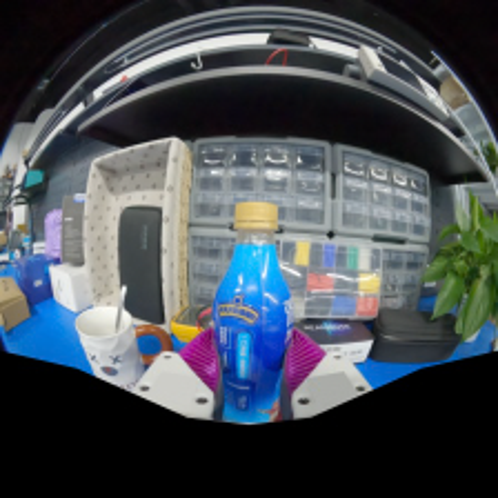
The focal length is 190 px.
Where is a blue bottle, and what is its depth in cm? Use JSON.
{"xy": [252, 316], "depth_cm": 10.0}
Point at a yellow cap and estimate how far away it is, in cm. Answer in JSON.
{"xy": [247, 214], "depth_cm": 10.8}
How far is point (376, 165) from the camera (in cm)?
31.5
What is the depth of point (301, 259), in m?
0.31
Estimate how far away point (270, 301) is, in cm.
10.2
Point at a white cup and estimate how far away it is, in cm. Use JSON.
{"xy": [114, 359], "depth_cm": 14.0}
